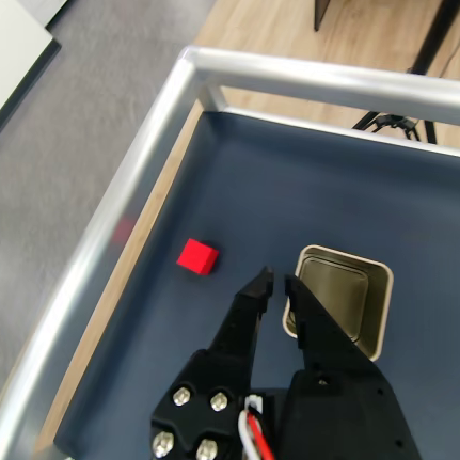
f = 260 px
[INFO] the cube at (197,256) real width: 37mm
